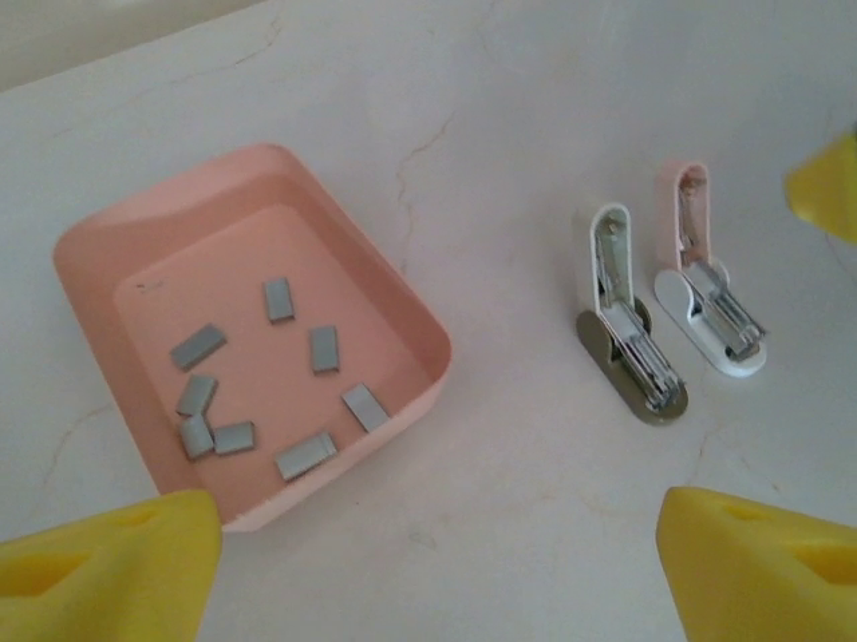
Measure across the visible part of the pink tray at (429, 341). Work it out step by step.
True size: about 13.2 cm
Edges: (116, 400), (391, 268)
Size in the image = sqrt((391 - 116)^2 + (400 - 268)^2) = 305 px
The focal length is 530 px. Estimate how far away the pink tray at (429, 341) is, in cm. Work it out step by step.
Depth = focal length * true size / size in the image = 530 * 13.2 / 305 = 22.9 cm
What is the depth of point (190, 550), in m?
0.085
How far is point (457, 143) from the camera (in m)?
0.356
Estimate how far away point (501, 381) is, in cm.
26.6
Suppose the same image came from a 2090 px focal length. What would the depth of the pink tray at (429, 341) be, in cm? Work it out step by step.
Depth = focal length * true size / size in the image = 2090 * 13.2 / 305 = 90.5 cm
